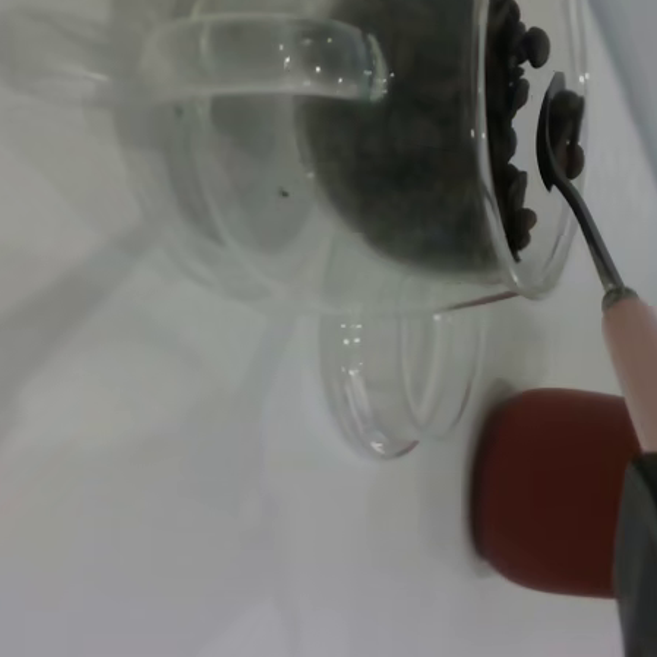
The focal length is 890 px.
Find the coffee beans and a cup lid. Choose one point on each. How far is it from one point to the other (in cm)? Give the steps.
Coffee beans: pixel (523, 87), depth ≈ 23.1 cm
Cup lid: pixel (397, 381), depth ≈ 33.3 cm
Difference in the image plane ≈ 8.8 cm
Depth difference = 33.3 - 23.1 = 10.2 cm
Total distance = √(difference in the image plane² + depth difference²) = √(8.8² + 10.2²) = 13.5 cm
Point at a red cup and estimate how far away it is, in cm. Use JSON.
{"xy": [549, 487], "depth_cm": 37.8}
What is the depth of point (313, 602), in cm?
28.6
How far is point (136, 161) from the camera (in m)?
0.207
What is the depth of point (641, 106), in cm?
72.0
